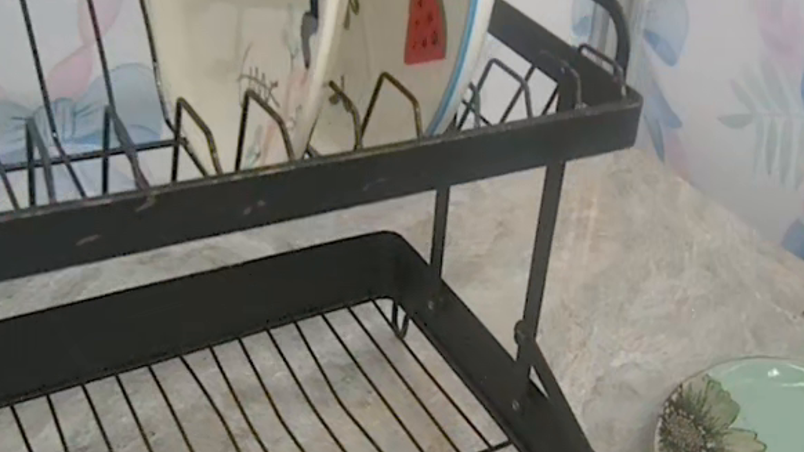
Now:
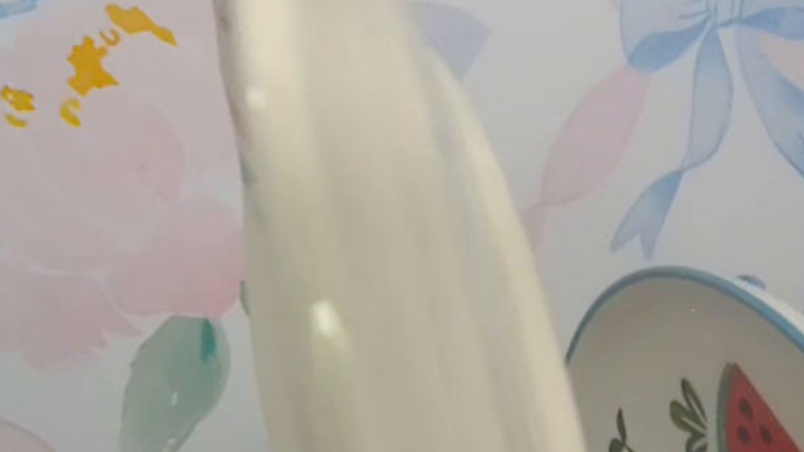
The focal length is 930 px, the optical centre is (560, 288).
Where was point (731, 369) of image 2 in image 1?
out of view
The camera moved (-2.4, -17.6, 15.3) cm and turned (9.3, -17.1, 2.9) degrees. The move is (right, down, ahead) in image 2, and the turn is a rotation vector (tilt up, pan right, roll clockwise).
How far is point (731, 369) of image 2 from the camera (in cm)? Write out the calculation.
In image 1: out of view, so can't triangulate
Estimated depth ≈ 21.2 cm
